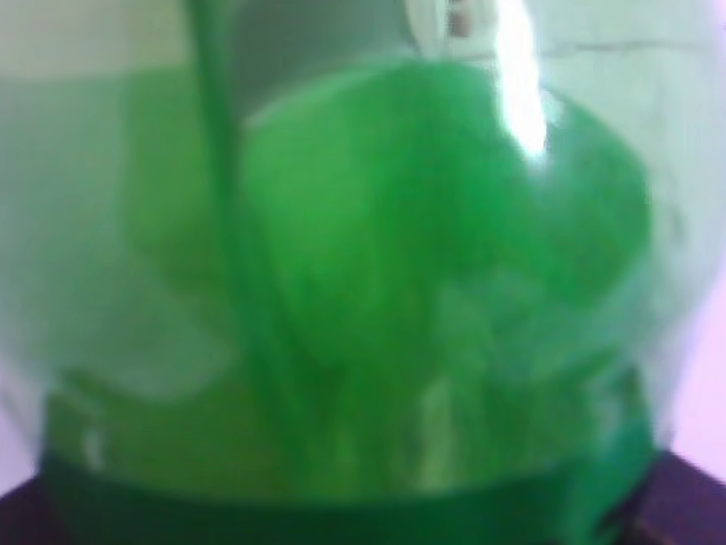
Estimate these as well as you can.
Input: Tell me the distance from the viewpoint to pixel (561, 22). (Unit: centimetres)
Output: Somewhere near 31.7 cm.
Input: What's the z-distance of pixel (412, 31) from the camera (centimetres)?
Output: Roughly 30.5 cm from the viewpoint.
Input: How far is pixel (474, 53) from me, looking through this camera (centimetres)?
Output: About 30.9 cm.
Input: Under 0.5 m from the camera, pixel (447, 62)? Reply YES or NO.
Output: YES
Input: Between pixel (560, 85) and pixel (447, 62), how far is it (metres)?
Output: Roughly 0.057 m.
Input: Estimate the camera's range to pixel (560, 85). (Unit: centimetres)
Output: Pixel (560, 85) sits about 31.6 cm away.
